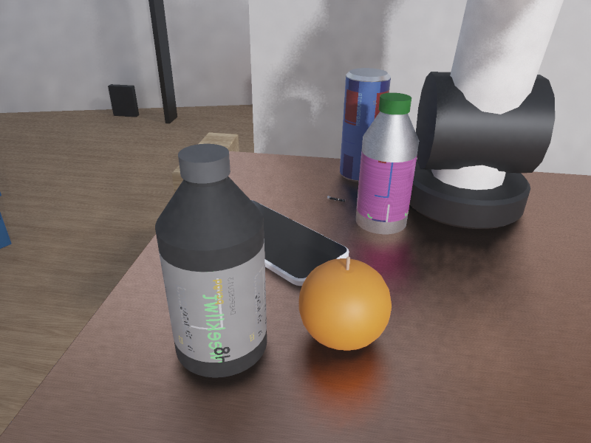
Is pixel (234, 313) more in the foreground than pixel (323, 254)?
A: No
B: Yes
B
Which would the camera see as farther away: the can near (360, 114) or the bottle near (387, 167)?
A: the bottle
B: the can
B
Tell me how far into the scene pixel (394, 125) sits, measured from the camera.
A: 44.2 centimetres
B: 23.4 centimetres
A
